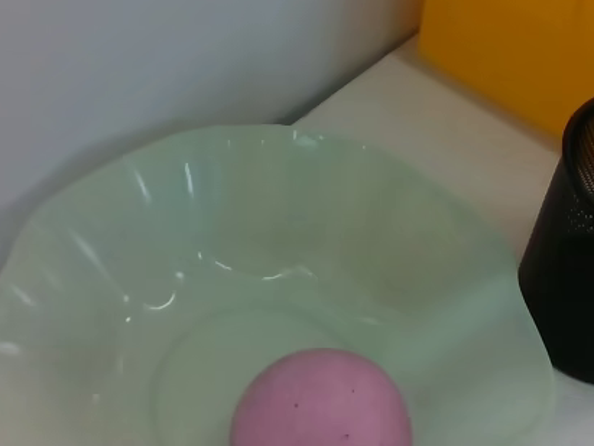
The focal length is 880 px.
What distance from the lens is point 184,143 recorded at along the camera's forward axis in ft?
1.291

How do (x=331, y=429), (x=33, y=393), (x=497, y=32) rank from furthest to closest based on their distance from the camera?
(x=497, y=32) > (x=33, y=393) > (x=331, y=429)

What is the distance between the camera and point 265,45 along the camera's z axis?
1.432 feet

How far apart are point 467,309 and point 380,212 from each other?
60 mm

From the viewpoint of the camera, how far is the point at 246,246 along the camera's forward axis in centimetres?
41.9

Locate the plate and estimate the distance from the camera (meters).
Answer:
[136,274], 0.399 meters

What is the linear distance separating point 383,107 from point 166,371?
0.646 ft

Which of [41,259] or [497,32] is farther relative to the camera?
[497,32]

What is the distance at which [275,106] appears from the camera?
0.478 meters

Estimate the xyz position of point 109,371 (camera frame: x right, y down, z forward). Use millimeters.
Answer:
(-81, 64, 383)

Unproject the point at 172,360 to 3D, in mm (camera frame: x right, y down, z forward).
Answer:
(-55, 60, 390)

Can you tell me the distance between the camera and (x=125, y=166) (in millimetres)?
385

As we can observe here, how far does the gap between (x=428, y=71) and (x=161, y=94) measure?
17.9 cm

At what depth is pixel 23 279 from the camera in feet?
1.187

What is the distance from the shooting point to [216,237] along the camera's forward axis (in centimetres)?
41.4

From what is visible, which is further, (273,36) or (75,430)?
(273,36)

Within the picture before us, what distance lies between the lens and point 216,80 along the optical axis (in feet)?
1.394

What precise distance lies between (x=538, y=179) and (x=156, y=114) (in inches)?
7.89
